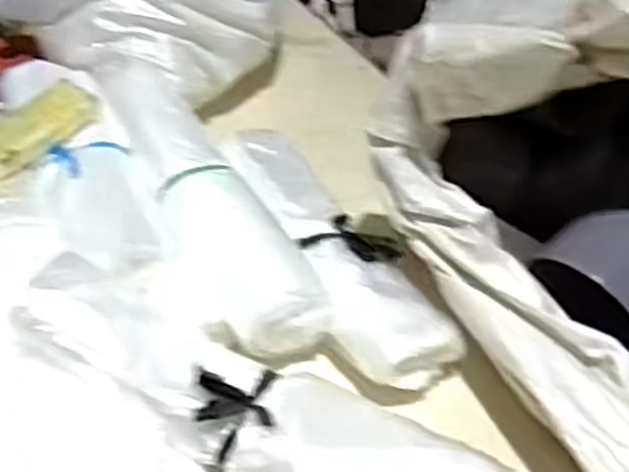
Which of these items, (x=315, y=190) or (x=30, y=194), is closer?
(x=30, y=194)

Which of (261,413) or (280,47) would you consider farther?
(280,47)

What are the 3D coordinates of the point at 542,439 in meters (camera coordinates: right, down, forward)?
(0.174, 0.157, 0.648)

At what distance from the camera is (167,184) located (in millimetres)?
756

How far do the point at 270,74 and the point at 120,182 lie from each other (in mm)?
390

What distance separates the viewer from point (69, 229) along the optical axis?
0.700 metres

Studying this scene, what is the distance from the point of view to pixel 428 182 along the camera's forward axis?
0.707m

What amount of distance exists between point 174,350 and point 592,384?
1.036 feet

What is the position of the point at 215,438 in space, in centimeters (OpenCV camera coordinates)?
(-7.4, 14.8, 58.2)

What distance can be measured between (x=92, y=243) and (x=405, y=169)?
283 mm

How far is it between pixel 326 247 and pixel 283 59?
1.495 ft

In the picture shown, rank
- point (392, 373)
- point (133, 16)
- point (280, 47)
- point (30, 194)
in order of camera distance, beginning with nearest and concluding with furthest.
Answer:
point (392, 373), point (30, 194), point (133, 16), point (280, 47)

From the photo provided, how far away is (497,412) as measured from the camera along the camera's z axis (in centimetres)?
67.4

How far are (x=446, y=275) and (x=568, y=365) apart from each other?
0.117m

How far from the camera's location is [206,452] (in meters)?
0.579

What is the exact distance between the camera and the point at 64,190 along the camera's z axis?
0.739m

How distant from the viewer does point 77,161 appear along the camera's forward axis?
76.9cm

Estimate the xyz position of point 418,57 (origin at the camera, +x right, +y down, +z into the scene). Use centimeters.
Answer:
(8.4, -14.7, 66.6)

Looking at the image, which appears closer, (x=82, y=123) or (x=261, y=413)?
(x=261, y=413)

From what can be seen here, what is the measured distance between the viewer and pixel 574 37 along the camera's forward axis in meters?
0.606

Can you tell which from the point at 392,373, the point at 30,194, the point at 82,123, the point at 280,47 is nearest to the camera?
the point at 392,373

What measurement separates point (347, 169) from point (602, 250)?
1.228ft

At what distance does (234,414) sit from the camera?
0.590 m
